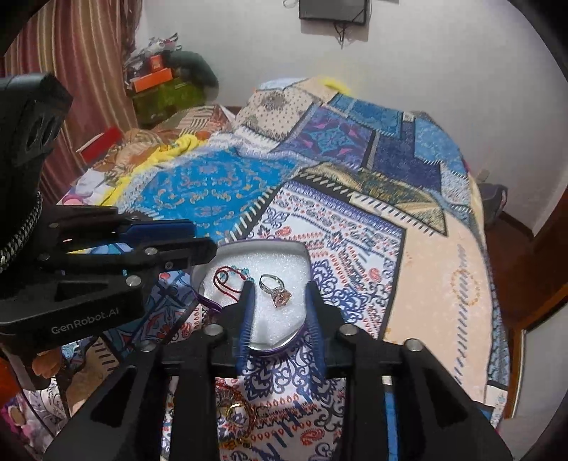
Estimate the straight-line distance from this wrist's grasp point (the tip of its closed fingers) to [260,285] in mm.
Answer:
44

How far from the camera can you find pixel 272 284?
0.17m

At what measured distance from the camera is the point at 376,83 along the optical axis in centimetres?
100.6

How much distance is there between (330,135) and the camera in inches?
20.18

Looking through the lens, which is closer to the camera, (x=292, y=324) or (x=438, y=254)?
(x=292, y=324)

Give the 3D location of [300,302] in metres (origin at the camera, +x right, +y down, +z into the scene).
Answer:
(0.018, 0.050, 0.156)

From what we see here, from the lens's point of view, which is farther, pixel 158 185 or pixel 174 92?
pixel 174 92

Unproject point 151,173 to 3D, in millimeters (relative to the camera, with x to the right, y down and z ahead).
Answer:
(-242, -118, 361)

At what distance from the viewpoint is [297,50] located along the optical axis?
1042 mm

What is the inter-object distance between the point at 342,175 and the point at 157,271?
11.63 inches

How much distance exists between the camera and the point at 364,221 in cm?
25.6

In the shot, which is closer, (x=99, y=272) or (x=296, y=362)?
(x=99, y=272)

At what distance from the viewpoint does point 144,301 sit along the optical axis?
7.6 cm

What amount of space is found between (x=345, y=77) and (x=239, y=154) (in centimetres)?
114.5

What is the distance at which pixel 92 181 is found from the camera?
0.61 m

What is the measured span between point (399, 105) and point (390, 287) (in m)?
1.37

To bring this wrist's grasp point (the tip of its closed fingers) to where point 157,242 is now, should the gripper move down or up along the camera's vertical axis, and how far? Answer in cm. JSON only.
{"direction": "up", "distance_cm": 3.2}

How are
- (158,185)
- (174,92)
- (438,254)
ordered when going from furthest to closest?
(174,92), (158,185), (438,254)

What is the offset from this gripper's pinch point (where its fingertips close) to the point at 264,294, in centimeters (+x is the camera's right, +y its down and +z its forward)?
(-1.1, 1.0, 3.8)

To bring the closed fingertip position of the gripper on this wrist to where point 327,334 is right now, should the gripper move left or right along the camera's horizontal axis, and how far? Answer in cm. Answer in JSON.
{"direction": "right", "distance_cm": 1.9}

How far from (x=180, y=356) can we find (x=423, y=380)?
0.273 feet

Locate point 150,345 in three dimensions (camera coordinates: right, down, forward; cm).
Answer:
(-4.8, 4.2, 6.5)

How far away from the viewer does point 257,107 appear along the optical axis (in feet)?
1.81

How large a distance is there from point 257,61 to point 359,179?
145.4 cm

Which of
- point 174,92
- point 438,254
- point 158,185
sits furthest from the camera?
point 174,92

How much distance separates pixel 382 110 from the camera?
641 millimetres

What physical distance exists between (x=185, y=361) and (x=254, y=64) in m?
1.70
